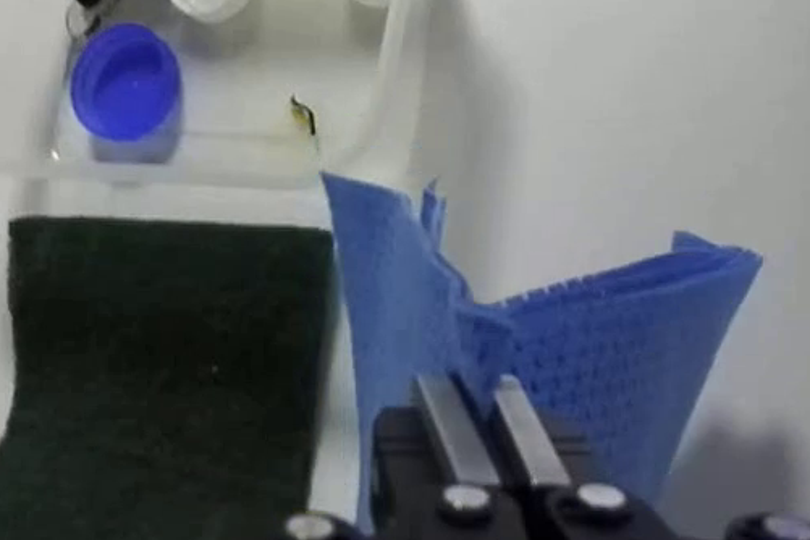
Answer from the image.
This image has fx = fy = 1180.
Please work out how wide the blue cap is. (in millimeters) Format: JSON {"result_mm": 39}
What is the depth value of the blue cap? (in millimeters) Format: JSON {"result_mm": 399}
